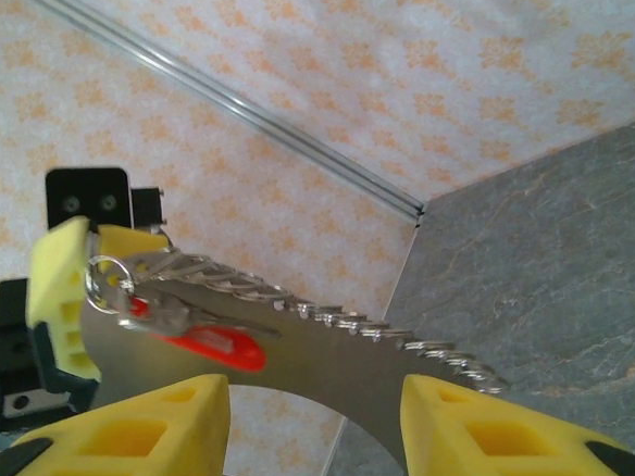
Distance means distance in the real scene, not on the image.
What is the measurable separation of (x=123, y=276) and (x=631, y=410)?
1.270 ft

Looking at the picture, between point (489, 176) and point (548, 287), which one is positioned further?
point (489, 176)

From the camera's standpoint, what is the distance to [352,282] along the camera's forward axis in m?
0.863

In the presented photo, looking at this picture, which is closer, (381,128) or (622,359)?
(622,359)

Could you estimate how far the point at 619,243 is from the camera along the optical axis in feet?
1.356

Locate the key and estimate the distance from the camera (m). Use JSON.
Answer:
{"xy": [219, 345], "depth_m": 0.144}

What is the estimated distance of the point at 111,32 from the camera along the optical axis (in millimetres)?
748

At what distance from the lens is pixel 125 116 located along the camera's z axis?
76.0 centimetres

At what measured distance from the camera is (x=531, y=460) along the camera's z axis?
0.060 meters

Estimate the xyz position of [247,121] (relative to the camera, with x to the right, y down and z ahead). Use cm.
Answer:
(-13.6, -22.7, 82.2)

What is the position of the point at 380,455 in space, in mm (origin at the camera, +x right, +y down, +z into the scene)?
(88, 306, 596)

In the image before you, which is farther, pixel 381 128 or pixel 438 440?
pixel 381 128

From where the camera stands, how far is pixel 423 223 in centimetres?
81.4

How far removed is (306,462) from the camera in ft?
2.589

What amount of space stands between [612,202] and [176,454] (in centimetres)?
50.9

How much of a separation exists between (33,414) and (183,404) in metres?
0.155

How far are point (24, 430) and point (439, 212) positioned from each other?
0.700 m

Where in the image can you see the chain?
[344, 320]

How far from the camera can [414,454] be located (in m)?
0.084
